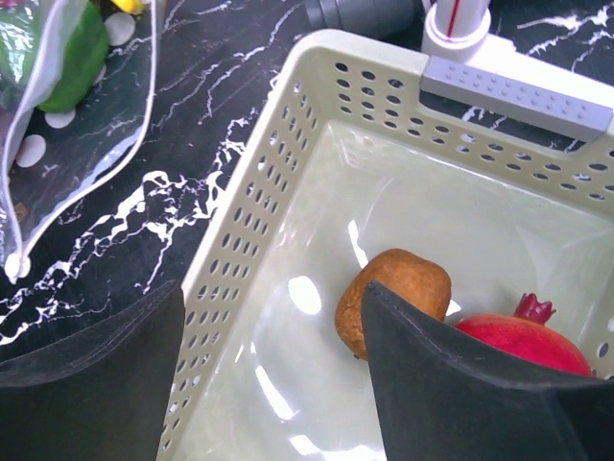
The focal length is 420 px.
- Along the viewing direction, how far away is the basket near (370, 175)? Answer in a sentence.
- In camera coordinates, the basket has a depth of 0.272 m.
- how far is the brown oval toy fruit near (410, 274) off the gripper centerline, left or right? Answer in a sentence.
- With respect to the gripper tips, the lateral displacement of the brown oval toy fruit near (410, 274) is 0.078 m to the right.
- Is the gap between the fingertips and the red pomegranate near (517, 333) smaller than 0.26 m? True or false?
- True
- Relative to the gripper, is the basket on the left? True or false?
- False
- fingertips to the brown oval toy fruit near (410, 274), forward component along the gripper's pointing direction only? Answer in a sentence.
- Counting only the direction the gripper points, the brown oval toy fruit near (410, 274) is ahead of the jaw tips by 0.041 m.
